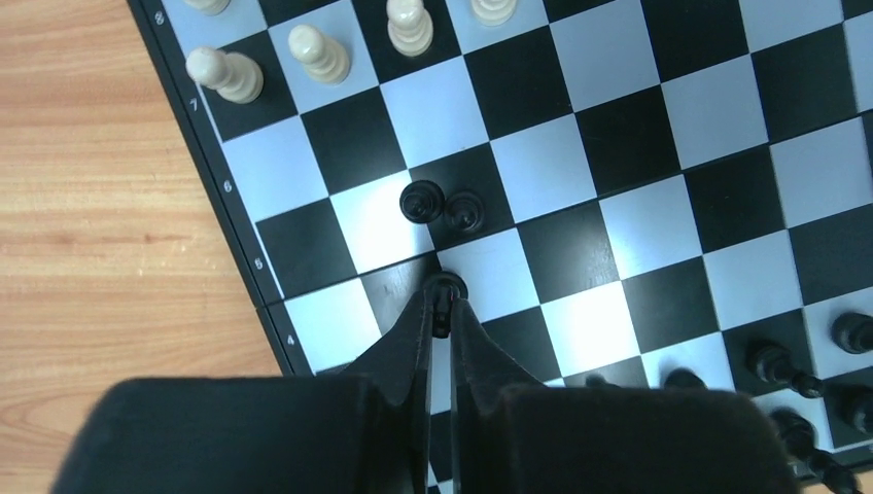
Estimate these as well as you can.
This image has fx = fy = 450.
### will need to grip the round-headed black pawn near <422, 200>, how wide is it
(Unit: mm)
16

